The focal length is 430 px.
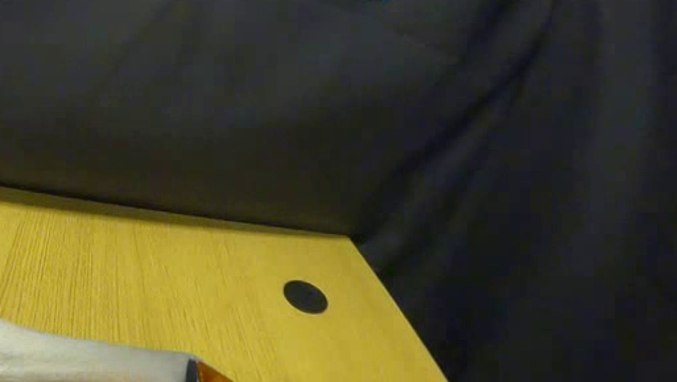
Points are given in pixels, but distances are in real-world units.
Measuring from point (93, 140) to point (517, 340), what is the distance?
74.2 cm

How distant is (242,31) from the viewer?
38.1 centimetres

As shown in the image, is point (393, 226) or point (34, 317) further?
point (393, 226)

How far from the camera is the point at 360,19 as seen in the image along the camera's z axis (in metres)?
0.436

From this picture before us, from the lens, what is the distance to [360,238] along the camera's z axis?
2.219ft

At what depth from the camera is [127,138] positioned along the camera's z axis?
0.380 metres

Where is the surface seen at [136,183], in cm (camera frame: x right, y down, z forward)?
(-21.7, -1.0, 41.9)

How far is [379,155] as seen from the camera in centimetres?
57.4

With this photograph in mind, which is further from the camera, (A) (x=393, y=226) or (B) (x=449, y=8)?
(A) (x=393, y=226)

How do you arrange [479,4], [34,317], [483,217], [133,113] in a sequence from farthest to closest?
[483,217]
[479,4]
[133,113]
[34,317]

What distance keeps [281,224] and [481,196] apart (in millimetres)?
371

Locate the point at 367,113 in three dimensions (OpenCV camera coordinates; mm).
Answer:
(40, -107, 522)

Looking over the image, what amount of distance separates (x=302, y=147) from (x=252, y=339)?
0.253m

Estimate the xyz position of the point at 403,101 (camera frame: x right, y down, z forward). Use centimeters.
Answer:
(9.0, -12.8, 54.2)

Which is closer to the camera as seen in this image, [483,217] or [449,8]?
[449,8]

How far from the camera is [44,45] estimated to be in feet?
0.921

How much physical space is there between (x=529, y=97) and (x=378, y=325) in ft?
1.600

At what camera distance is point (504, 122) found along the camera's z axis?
686 millimetres

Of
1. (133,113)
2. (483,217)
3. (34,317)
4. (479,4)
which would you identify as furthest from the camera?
(483,217)

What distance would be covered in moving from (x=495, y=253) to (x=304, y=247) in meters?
0.364

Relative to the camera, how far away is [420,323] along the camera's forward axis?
790 millimetres

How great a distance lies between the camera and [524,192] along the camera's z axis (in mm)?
685

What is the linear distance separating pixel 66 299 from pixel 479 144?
645 mm
